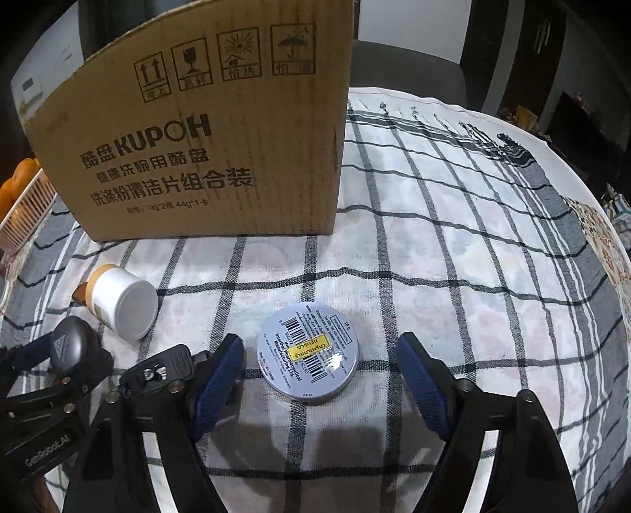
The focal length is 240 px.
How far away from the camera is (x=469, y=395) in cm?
6.2

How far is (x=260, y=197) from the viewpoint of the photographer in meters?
0.131

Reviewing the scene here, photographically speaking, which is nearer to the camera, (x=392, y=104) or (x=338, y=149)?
(x=338, y=149)

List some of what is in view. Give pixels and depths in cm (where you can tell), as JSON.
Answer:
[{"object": "jar", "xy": [122, 298], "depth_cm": 10.1}, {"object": "round flat tin", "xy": [309, 352], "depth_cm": 10.8}, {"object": "dark case", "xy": [69, 341]}]

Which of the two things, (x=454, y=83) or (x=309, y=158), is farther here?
(x=454, y=83)

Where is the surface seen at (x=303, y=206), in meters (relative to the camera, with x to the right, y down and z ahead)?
(-0.009, -0.038, 0.138)

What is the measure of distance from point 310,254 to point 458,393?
118mm

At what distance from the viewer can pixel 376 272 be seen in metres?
0.152

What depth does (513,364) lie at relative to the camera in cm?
11.7

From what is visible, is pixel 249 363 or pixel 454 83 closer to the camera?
pixel 249 363

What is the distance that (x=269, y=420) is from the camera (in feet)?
0.345

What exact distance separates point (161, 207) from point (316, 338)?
0.128 m

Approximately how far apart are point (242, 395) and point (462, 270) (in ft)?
0.540

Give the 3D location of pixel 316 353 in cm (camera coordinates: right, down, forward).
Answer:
(-0.1, 3.8, 10.7)

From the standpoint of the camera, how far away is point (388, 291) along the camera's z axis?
0.476 feet

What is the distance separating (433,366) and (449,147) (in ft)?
0.976

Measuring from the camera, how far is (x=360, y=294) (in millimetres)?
143

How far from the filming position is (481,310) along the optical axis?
13.8cm
